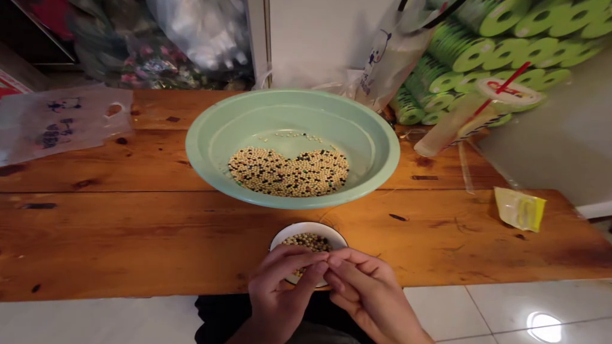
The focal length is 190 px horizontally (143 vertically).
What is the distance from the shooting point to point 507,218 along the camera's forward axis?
37.9 centimetres

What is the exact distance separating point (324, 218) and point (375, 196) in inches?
4.80

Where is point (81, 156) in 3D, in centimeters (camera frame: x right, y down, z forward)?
(-47.4, -4.6, 36.6)

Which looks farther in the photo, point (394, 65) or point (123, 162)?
point (394, 65)

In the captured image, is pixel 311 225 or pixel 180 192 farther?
pixel 180 192

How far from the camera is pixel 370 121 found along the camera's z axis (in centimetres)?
38.4

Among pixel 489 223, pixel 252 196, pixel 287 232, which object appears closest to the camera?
pixel 252 196

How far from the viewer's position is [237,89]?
977mm

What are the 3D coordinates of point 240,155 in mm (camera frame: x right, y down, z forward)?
(-143, -48, 411)

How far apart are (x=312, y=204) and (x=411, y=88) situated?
0.512 m

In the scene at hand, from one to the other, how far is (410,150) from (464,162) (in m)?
0.123

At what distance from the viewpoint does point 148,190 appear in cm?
33.1

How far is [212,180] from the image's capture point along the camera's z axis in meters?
0.247

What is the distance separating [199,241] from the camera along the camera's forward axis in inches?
10.88

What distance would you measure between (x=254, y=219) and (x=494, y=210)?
468 mm

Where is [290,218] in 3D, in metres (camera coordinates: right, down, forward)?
(-0.028, 0.112, 0.328)

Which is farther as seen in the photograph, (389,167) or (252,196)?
(389,167)

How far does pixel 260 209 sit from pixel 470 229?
39.0cm

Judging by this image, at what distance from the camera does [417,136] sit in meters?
0.525

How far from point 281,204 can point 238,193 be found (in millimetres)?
60

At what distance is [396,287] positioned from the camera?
174mm

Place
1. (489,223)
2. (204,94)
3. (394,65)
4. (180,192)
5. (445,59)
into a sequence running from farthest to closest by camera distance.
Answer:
(204,94) → (394,65) → (445,59) → (489,223) → (180,192)

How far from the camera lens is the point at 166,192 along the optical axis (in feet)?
1.096
